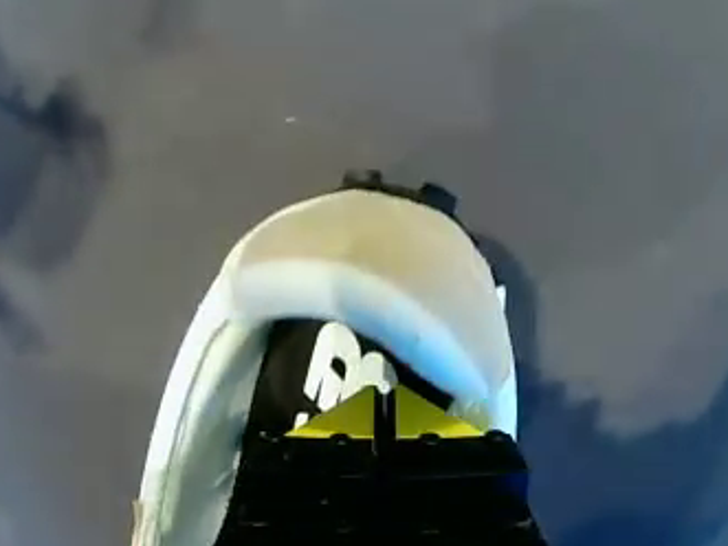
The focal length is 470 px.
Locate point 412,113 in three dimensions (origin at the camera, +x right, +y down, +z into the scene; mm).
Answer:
(20, -66, 184)

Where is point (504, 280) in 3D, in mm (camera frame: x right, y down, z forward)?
(56, 4, 178)

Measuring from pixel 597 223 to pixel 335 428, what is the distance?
14.3cm

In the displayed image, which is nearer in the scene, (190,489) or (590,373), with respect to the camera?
(190,489)

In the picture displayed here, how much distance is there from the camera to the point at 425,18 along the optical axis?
0.607 ft

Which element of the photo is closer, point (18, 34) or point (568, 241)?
point (568, 241)

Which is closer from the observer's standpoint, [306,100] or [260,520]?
[260,520]

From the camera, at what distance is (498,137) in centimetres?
18.0

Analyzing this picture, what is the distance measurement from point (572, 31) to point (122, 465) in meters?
0.297

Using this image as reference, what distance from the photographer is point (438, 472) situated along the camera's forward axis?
78 millimetres

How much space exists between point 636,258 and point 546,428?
0.266ft

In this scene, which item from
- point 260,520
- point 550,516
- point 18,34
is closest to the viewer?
point 260,520

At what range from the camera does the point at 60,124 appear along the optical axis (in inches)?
7.79

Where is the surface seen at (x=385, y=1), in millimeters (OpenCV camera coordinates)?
(9, -124, 187)

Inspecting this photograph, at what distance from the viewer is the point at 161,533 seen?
0.095 meters

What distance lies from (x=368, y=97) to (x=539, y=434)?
15.9cm

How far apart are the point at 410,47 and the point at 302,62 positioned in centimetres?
4.8

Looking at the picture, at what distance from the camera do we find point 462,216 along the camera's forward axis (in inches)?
7.11

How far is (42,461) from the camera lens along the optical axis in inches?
7.57

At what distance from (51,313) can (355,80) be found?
0.186 meters

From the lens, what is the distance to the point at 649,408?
0.171 metres

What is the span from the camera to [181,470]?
101 mm

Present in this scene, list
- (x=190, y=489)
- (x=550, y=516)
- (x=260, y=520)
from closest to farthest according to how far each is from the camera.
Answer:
(x=260, y=520) < (x=190, y=489) < (x=550, y=516)
